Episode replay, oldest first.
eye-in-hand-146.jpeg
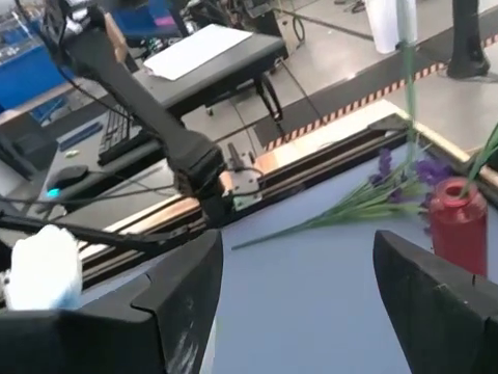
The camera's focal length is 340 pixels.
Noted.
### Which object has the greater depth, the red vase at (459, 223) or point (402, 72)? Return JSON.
{"estimate": "point (402, 72)"}

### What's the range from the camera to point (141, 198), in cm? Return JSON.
{"estimate_cm": 83.2}

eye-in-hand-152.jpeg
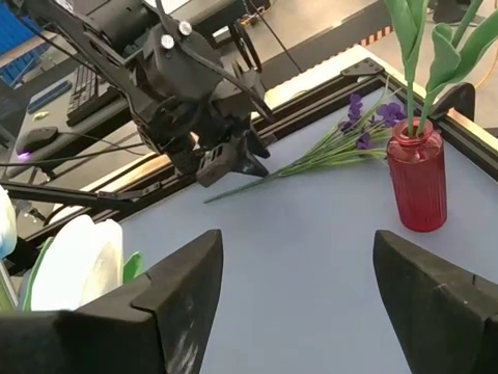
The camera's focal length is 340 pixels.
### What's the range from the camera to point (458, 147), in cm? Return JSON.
{"estimate_cm": 41.8}

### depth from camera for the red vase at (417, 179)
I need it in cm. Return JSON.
{"estimate_cm": 31.4}

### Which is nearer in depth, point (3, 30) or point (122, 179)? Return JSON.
{"estimate": "point (122, 179)"}

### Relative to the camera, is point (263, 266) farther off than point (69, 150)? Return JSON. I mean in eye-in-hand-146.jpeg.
{"estimate": false}

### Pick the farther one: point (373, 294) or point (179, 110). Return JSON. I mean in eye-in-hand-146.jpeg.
{"estimate": "point (179, 110)"}

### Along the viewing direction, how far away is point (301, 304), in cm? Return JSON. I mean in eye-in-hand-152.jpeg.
{"estimate_cm": 37.3}

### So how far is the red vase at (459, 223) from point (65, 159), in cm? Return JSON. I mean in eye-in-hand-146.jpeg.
{"estimate_cm": 108.8}

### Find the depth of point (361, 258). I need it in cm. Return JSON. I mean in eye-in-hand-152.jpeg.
{"estimate_cm": 37.9}

